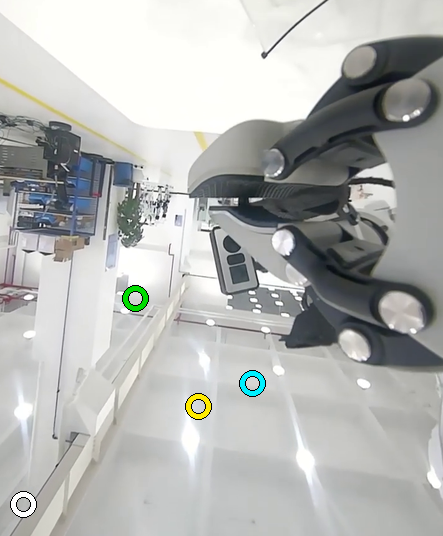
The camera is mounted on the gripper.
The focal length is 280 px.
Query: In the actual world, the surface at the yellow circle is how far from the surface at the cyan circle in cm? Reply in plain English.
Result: I'd say 181 centimeters.
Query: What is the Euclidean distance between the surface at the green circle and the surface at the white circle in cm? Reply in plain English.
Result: Close to 546 centimeters.
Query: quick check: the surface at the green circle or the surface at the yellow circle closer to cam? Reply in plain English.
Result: The surface at the yellow circle is nearer the lens.
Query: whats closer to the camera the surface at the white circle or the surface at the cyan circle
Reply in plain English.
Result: The surface at the white circle, I think.
